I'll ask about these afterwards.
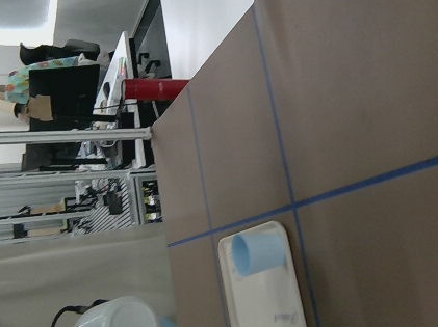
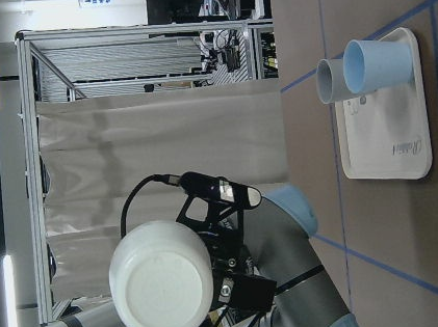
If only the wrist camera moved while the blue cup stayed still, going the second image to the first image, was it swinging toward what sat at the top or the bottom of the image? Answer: the top
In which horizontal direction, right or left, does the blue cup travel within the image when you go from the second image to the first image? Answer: left
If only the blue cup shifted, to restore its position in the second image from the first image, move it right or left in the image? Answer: right
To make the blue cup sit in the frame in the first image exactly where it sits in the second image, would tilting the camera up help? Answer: no
